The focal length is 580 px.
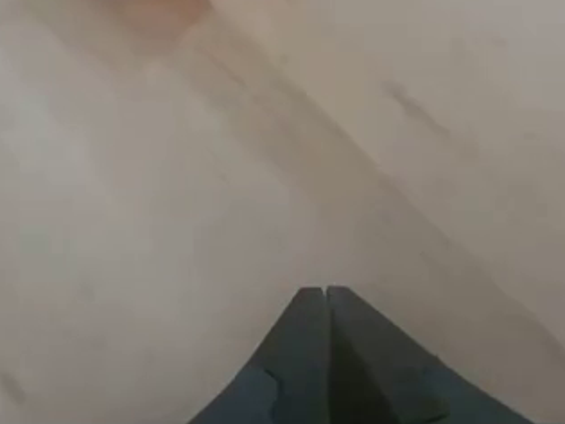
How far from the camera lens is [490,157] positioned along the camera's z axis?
0.386 feet

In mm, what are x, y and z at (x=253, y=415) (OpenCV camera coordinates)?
(-3, 21, 61)

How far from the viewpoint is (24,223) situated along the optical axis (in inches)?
5.17

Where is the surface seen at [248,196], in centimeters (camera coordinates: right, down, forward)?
(-0.7, -0.3, 12.4)

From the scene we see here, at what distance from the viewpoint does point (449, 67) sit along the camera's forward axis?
0.124 metres

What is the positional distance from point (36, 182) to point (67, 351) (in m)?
0.040

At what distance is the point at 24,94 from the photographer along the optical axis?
140mm

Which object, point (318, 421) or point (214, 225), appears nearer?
point (318, 421)

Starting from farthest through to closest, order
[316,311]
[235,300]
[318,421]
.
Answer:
[235,300], [316,311], [318,421]

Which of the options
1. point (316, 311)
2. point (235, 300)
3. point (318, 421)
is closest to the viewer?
point (318, 421)

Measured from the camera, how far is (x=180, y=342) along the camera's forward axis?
119 mm

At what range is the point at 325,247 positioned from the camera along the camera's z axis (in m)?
0.119

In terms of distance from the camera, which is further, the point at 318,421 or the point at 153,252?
the point at 153,252

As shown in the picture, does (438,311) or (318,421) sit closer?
(318,421)

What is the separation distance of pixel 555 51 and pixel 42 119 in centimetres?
11.6

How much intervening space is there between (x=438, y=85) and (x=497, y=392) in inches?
2.46

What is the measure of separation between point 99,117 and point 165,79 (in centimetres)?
1.8

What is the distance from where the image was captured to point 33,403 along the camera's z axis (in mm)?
121

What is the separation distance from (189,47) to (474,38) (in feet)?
0.210

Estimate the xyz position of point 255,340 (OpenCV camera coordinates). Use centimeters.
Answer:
(-0.5, 2.6, 11.7)

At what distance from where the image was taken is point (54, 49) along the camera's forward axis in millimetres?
141

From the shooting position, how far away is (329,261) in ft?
0.387

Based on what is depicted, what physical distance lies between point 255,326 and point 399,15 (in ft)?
0.244
